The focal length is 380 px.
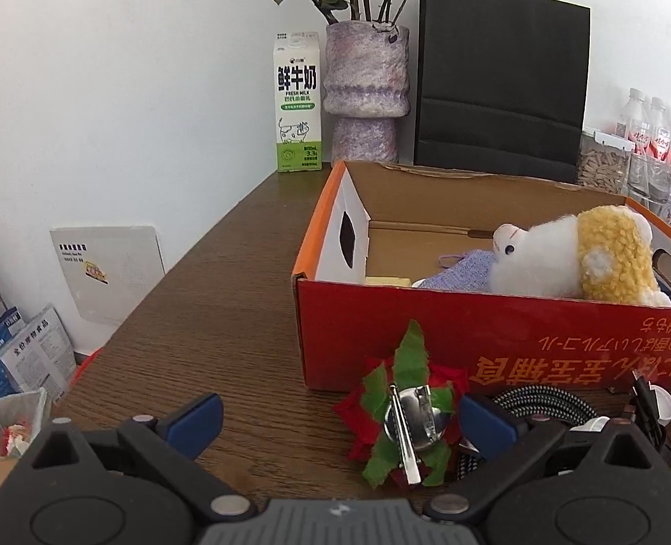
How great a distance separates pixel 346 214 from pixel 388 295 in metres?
0.15

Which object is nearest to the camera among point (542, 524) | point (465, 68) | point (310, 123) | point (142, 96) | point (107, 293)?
point (542, 524)

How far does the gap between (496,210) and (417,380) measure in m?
0.27

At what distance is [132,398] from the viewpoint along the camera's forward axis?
0.630 feet

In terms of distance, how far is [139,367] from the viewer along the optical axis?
0.704 ft

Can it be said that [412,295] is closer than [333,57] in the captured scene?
Yes

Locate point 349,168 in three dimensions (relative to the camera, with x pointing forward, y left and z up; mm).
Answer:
(360, -14, 103)

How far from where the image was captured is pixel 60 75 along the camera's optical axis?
0.64 m

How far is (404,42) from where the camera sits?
48.0cm

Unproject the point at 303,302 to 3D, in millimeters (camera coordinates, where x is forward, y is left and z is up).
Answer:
(167, 14, -13)

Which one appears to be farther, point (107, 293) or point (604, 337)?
point (107, 293)

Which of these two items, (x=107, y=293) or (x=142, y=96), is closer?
(x=142, y=96)

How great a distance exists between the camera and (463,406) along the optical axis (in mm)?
129

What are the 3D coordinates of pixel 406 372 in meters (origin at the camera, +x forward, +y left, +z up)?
(0.152, -0.030, -0.042)

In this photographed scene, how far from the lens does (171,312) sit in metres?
0.27

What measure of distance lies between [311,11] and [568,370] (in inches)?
25.85

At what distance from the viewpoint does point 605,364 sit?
167mm

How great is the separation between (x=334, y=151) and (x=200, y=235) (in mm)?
395

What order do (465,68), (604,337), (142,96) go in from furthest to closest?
1. (142,96)
2. (465,68)
3. (604,337)

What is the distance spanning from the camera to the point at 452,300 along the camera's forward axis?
15.5cm

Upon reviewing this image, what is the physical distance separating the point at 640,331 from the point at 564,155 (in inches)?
17.18

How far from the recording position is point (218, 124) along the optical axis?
2.218 feet

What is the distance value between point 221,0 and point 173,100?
22.7 cm
